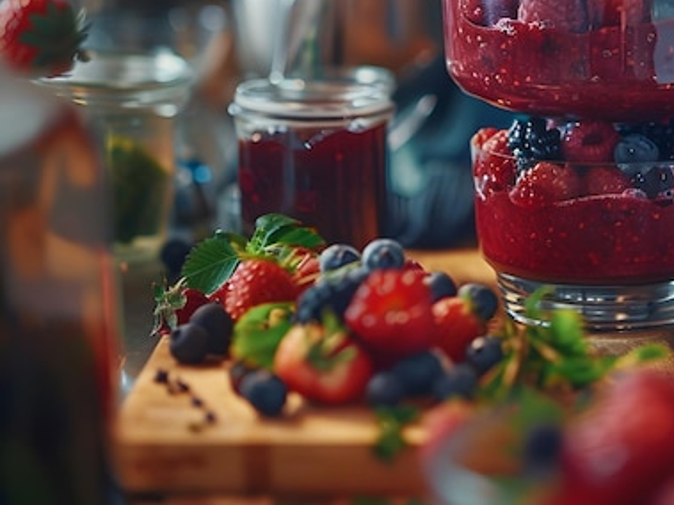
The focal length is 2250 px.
what is distance of the glass jar near (x=134, y=137) to the camera
In meters, please. Roughly is fine.
1.31 m, roughly.

Is point (x=89, y=185) more in the foreground than the glass bowl near (x=601, y=9)?
yep

distance from camera to point (x=504, y=365) in meters? Roughly is fine.
That's 1.01 m.

How far does the mint sprig near (x=239, y=248) sit from the glass bowl near (x=601, y=9) in meters? Roughly is fine.
approx 0.22 m

Between point (x=13, y=386) and the glass jar near (x=134, y=137), what's the distance in meters? Roughly is fine.
Approximately 0.44 m.

Check which of point (x=13, y=386) and point (x=296, y=157) is farther from the camera.
Point (x=296, y=157) is deeper.

Compute the depth of the mint sprig near (x=239, y=248) in camera coordinates. In meters, please. Roughly is fine.
Its depth is about 1.12 m.

What is the distance between point (x=296, y=157) and point (x=89, y=185), measured point to point in meters? Roughly is fine.
Around 0.32 m.

